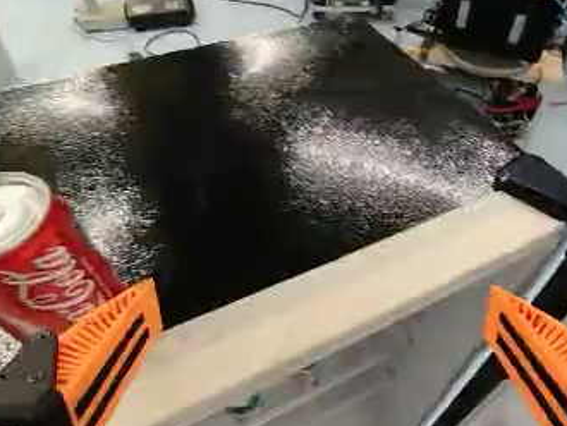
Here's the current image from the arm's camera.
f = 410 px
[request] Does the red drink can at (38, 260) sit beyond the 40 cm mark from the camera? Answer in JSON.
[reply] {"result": false}
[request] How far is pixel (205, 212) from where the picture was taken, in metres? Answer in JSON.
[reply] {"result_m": 0.328}
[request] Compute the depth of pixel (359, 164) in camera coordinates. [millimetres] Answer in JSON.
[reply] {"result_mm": 352}
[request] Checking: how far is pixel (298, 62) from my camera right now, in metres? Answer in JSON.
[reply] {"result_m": 0.464}
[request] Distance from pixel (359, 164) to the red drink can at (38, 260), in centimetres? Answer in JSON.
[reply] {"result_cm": 23.9}
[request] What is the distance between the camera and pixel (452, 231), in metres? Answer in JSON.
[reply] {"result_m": 0.293}
